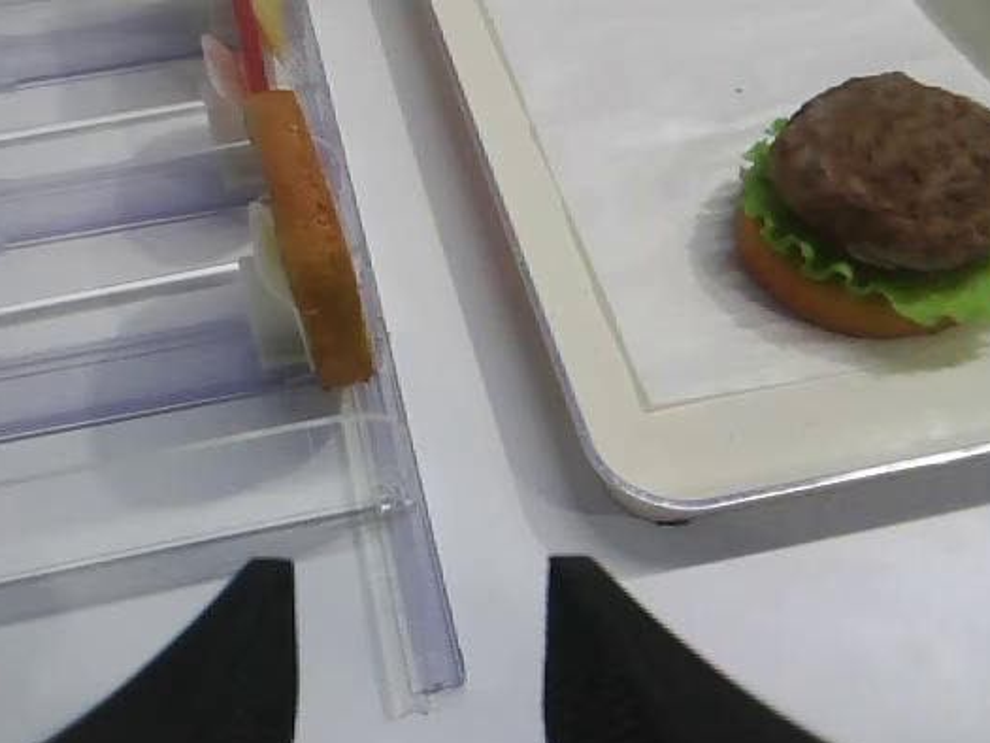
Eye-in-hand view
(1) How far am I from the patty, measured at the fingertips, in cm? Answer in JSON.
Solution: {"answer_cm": 29.1}
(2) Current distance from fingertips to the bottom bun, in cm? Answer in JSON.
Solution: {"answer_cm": 26.4}
